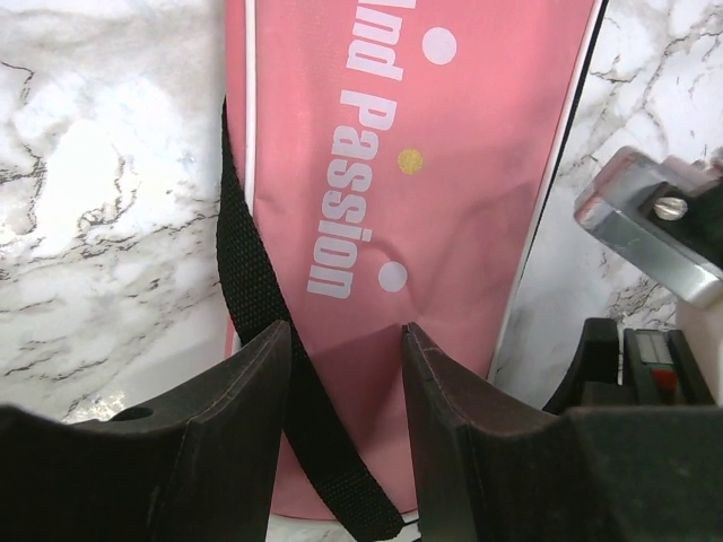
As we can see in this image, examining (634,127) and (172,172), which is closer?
(172,172)

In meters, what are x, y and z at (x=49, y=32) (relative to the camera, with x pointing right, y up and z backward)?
(-0.099, 0.077, -0.138)

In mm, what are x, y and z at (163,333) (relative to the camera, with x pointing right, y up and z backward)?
(-73, -21, -160)

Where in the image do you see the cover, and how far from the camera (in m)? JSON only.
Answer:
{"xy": [452, 169], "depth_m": 0.151}

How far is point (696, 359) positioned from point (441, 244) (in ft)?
0.271

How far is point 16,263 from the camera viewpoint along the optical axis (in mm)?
142

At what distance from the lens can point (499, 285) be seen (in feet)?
0.544

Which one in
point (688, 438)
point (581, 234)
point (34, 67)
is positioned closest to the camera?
point (688, 438)

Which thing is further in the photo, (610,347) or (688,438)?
(610,347)

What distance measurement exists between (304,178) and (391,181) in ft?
0.094

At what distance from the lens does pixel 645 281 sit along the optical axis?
0.236 meters

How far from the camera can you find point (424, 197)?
150 millimetres

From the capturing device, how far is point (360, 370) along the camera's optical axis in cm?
15.4

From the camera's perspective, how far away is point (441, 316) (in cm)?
16.0

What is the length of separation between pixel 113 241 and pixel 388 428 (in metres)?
0.116

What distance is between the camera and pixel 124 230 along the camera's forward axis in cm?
15.2

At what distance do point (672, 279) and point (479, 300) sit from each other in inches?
2.56

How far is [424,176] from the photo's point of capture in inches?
5.87
